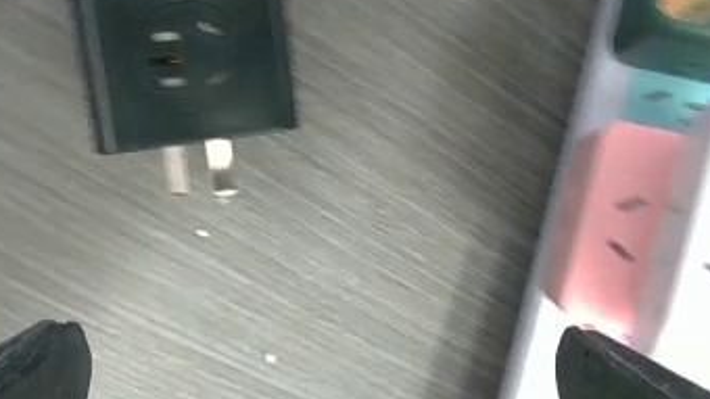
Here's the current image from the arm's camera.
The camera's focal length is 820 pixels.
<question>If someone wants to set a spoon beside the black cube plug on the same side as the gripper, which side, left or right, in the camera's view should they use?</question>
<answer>right</answer>
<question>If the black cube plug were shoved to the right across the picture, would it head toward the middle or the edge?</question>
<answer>the middle</answer>
